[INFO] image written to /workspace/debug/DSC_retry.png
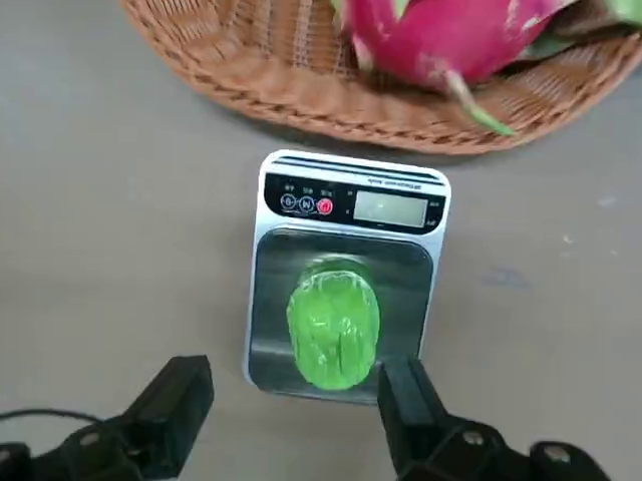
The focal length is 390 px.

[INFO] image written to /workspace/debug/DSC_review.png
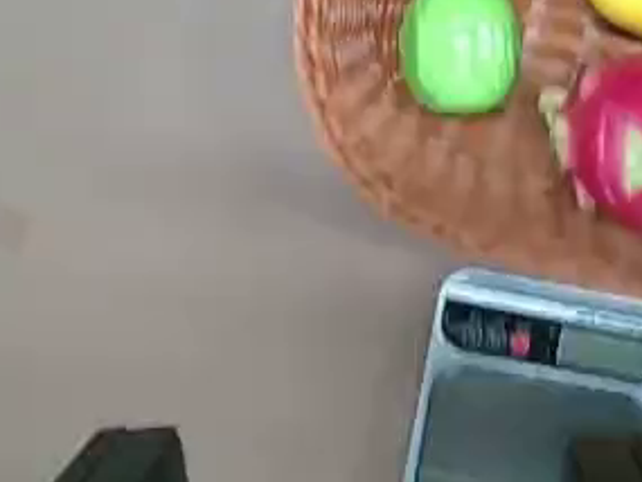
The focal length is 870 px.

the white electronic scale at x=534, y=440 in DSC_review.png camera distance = 0.53 m
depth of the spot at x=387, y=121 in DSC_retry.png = 0.25 m
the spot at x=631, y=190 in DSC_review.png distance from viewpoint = 0.40 m
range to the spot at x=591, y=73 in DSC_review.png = 0.43 m
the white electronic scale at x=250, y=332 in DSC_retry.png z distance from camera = 0.32 m
